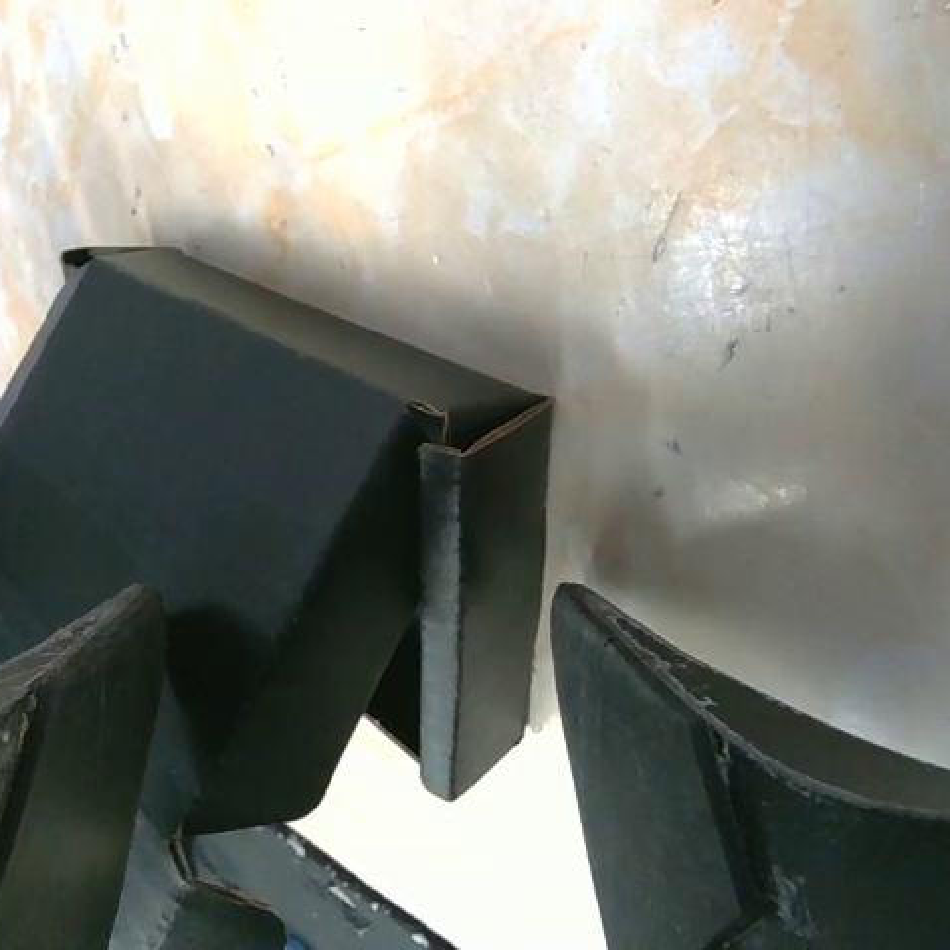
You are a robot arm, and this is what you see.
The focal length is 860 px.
<question>Whether the black matte cardboard box blank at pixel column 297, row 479 is to the gripper's right.</question>
<answer>Nope</answer>
<question>How far forward must the end effector still travel before its fingertips draw even with the black matte cardboard box blank? In cm, please.</question>
<answer>1.4 cm</answer>
